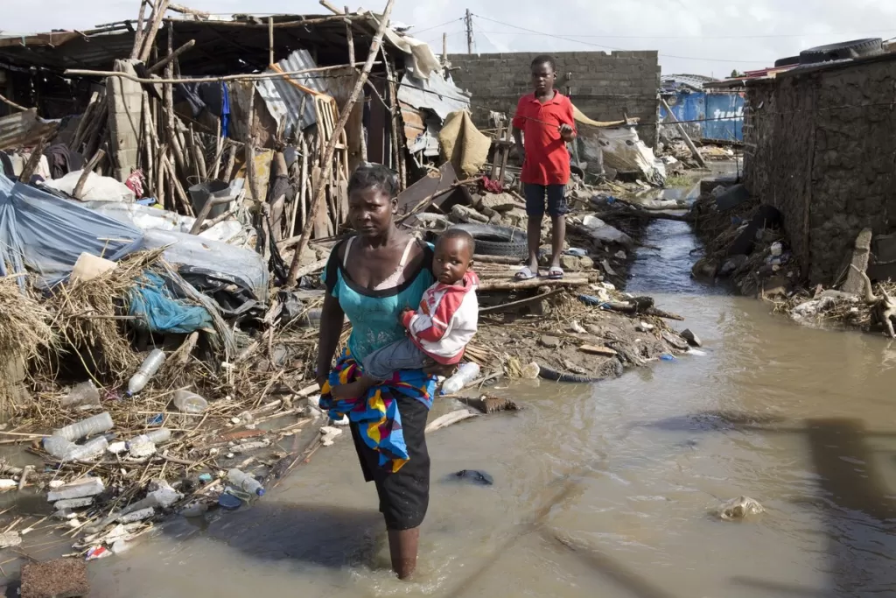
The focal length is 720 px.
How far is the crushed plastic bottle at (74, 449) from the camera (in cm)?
422.7
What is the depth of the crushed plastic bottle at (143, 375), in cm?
504.3
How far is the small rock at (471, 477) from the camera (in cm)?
402.7
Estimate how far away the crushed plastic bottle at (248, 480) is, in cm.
390.5
